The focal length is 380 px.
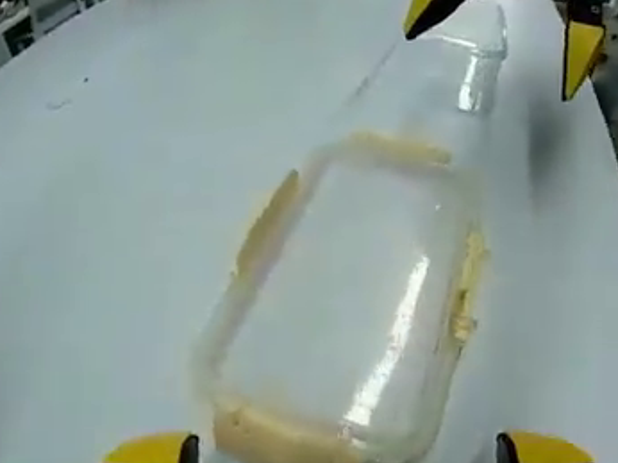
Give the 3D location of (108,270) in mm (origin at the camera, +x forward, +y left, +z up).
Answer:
(211, 126, -22)

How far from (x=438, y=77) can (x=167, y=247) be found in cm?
27.0

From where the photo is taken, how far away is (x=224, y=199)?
23.6 cm

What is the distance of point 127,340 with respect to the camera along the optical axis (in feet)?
0.588

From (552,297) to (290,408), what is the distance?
14.2cm

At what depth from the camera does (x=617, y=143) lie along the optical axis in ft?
0.907

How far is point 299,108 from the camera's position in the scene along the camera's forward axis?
0.296 meters

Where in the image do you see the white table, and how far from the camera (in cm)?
[52, 186], 28.2 cm

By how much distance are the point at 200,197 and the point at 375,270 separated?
0.407 ft

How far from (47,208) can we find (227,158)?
167mm

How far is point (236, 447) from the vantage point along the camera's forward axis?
5.48 inches

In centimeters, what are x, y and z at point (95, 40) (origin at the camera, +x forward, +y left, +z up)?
(59.1, 43.4, 37.8)

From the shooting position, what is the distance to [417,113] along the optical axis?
276 millimetres

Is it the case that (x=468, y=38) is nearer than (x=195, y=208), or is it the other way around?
(x=195, y=208)

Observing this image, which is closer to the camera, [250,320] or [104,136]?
[250,320]

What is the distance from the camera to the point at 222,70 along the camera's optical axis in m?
0.364

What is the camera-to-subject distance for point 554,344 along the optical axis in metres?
0.149

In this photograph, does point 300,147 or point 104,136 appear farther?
point 104,136
